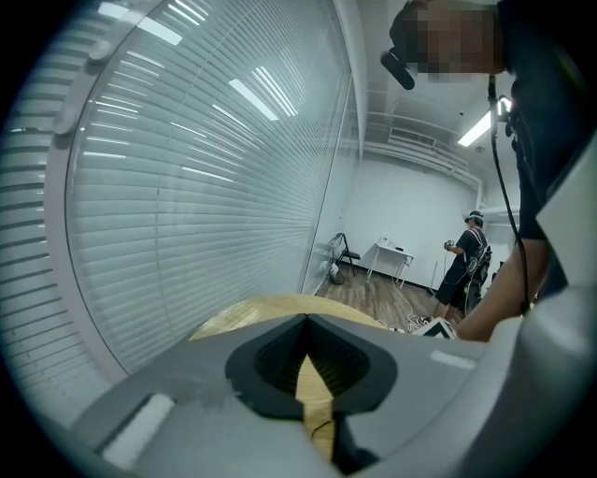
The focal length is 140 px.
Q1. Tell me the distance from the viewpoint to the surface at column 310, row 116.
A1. approximately 521 mm

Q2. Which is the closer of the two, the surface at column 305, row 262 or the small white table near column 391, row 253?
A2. the surface at column 305, row 262

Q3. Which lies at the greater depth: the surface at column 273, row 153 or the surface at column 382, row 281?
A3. the surface at column 382, row 281

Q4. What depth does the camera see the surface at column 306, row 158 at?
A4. approximately 618 mm

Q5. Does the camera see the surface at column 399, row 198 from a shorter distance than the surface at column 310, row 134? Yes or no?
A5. no

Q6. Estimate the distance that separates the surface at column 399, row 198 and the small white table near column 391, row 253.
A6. approximately 1183 mm

